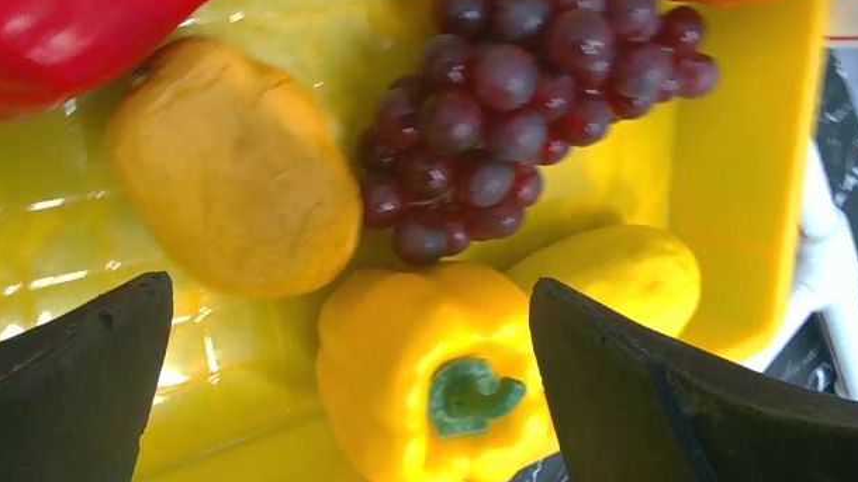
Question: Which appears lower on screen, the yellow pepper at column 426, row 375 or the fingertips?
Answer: the yellow pepper at column 426, row 375

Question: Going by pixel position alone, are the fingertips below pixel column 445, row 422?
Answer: no

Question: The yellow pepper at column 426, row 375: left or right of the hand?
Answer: right

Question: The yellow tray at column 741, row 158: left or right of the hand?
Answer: right

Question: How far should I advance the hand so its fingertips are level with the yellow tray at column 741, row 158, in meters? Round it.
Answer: 0.13 m

